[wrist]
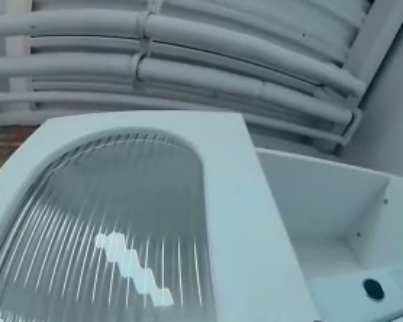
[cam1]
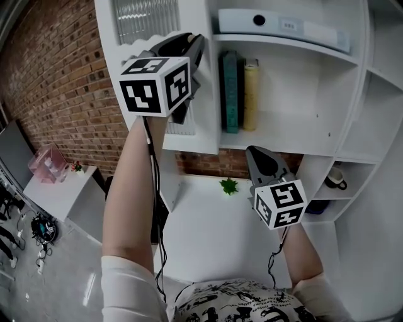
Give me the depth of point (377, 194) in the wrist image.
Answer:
about 44.3 cm
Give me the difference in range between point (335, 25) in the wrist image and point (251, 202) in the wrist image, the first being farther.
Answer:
about 102.2 cm
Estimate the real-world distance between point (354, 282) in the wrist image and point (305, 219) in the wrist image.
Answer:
about 33.5 cm
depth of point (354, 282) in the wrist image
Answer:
about 16.7 cm
